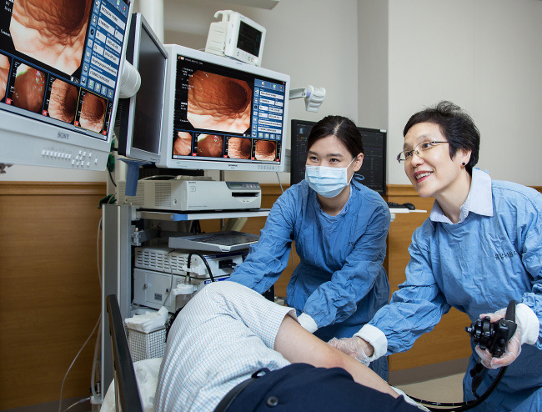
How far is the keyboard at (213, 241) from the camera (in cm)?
157.5
